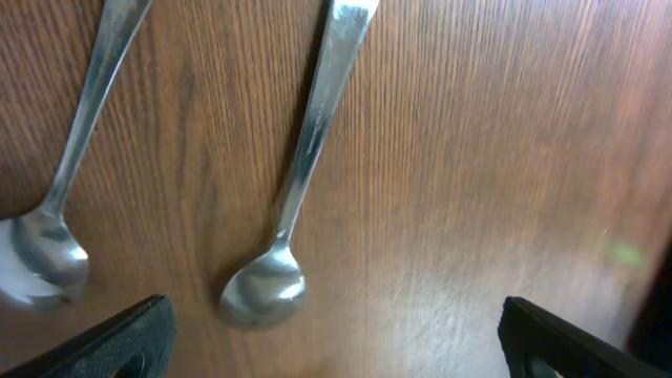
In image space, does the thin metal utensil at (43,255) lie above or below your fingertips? Above.
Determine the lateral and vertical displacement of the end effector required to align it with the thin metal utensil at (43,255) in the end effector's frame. Left 13.2 cm / down 2.1 cm.
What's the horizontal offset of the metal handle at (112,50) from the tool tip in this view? Left 8.4 cm.
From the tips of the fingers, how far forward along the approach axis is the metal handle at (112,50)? Roughly 6.6 cm.
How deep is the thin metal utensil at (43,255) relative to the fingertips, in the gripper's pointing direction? Roughly 5.4 cm.
